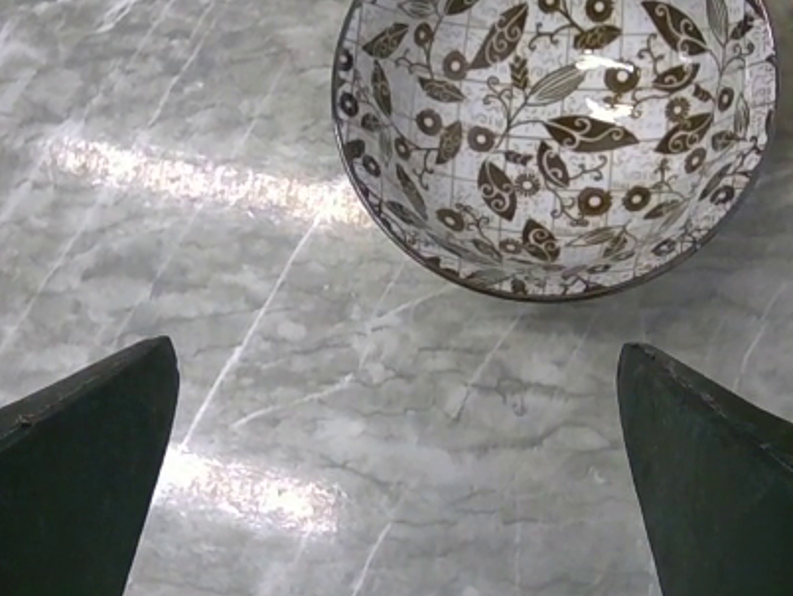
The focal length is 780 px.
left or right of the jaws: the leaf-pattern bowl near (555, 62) right
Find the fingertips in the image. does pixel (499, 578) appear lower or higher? lower
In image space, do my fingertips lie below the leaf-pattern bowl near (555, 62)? yes
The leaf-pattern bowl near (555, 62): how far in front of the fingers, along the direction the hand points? around 5.1 inches
